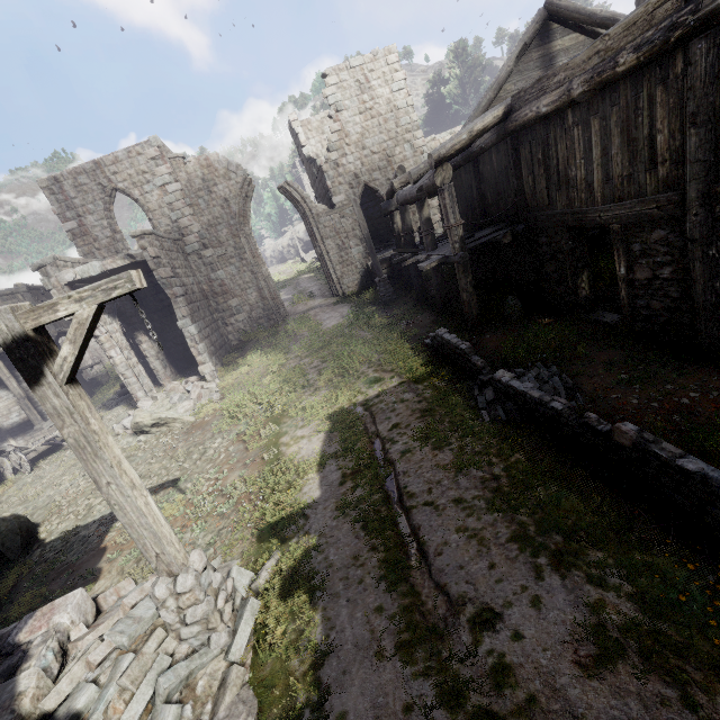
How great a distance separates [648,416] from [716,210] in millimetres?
3331

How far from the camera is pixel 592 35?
521 inches

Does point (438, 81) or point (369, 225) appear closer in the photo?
point (369, 225)

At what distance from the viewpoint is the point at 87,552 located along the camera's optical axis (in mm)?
7844

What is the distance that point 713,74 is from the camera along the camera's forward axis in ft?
16.6

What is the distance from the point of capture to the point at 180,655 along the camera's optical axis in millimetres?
4469

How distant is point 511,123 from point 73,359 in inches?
419

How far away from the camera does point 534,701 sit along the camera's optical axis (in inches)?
125

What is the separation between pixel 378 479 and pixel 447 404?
251 centimetres

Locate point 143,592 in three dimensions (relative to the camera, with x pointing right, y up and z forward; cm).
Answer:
(-327, -351, 543)

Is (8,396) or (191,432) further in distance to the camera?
(8,396)

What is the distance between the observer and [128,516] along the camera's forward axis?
4.25 m

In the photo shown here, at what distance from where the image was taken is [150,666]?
4.38 metres

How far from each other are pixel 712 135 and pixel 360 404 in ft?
25.8

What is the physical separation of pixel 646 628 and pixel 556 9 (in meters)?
17.7

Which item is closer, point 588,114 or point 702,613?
point 702,613

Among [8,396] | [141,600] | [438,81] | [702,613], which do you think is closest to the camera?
[702,613]

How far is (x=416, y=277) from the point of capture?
14930 millimetres

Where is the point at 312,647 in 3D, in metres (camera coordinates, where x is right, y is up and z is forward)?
(-0.55, -3.33, 4.17)

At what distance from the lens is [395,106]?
1953 centimetres

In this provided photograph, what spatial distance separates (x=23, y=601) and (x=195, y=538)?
3631 mm

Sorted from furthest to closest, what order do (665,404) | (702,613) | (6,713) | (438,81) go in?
(438,81), (665,404), (6,713), (702,613)

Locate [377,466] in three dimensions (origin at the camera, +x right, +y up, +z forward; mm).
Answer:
(329, -2005, 6789)
